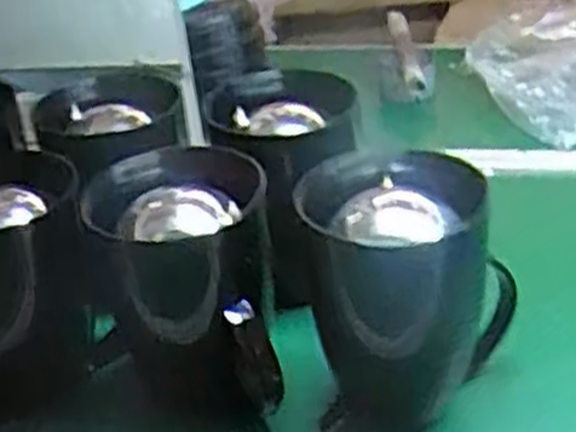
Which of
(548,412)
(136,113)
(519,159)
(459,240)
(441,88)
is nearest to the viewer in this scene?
(459,240)

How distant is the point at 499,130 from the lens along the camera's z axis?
129.0 centimetres

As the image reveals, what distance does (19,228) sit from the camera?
64.5 centimetres

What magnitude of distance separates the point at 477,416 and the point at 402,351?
79 mm

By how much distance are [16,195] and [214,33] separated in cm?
45.9

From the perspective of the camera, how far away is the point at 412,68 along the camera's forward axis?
1103mm

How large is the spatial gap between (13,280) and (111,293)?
0.076 metres

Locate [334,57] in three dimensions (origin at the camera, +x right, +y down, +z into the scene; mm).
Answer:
(66, -224, 1301)

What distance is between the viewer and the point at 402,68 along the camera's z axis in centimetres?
111.3

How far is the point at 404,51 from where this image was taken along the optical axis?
45.11 inches

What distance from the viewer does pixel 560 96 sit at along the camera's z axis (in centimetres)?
113.3

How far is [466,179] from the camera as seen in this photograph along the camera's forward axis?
70.6 cm

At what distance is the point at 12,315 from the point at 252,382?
0.649ft

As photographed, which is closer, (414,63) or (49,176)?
(49,176)

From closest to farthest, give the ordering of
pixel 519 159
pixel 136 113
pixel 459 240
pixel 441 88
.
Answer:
pixel 459 240 < pixel 136 113 < pixel 519 159 < pixel 441 88

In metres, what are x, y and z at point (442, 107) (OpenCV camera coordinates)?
(0.219, -0.154, 1.298)

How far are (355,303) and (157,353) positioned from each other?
0.588 feet

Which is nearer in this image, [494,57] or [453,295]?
[453,295]

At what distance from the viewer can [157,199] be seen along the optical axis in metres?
0.666

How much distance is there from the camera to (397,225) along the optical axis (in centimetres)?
64.2

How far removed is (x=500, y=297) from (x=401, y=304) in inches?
3.27

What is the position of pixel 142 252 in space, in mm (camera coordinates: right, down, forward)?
(-107, 27, 681)

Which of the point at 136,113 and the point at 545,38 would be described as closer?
the point at 136,113
